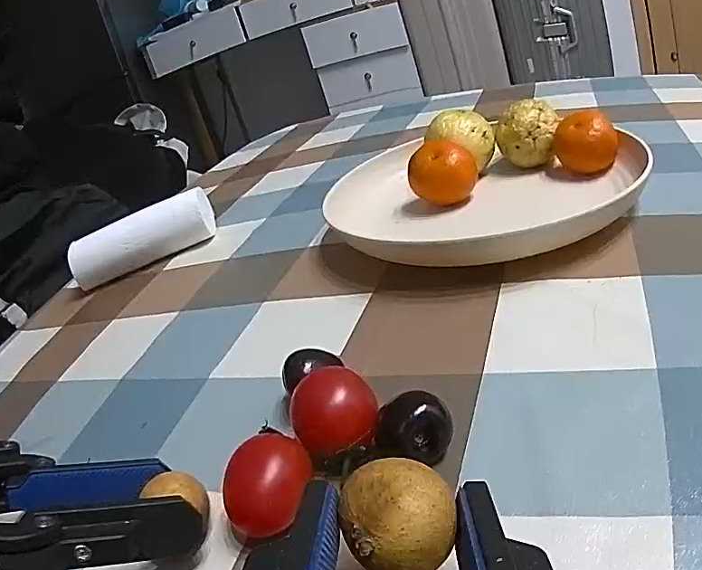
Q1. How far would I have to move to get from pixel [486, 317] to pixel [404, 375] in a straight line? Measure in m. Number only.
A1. 0.049

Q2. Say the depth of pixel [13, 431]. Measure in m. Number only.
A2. 0.297

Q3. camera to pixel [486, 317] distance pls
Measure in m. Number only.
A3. 0.246

